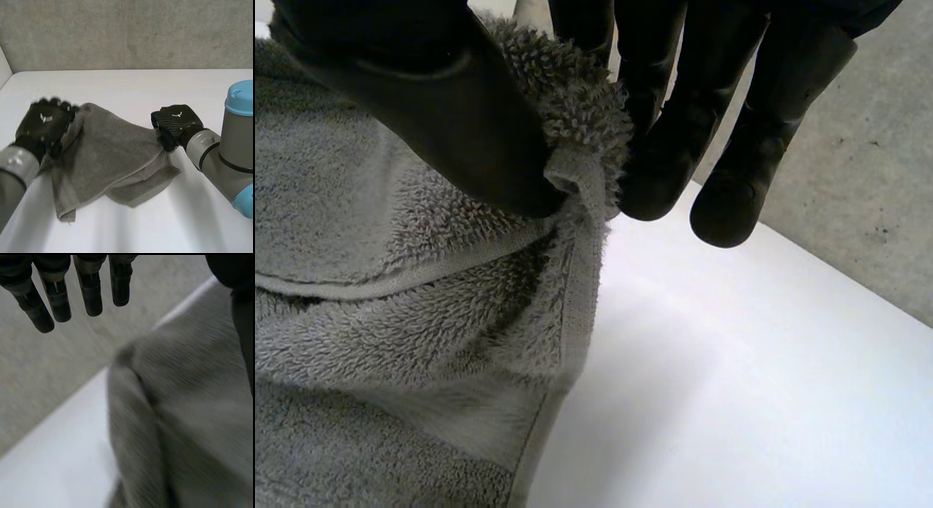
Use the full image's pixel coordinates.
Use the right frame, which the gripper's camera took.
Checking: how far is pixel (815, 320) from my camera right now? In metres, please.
Estimated at 0.442 metres.
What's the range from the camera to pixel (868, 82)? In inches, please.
Depth: 20.9 inches.
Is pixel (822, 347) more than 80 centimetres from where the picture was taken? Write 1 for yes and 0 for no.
0
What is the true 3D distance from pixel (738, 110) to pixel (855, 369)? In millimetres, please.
Straight line: 403 millimetres.
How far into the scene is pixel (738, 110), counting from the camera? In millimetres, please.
About 631 millimetres from the camera.
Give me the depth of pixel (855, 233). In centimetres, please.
Maybe 57.3 centimetres.
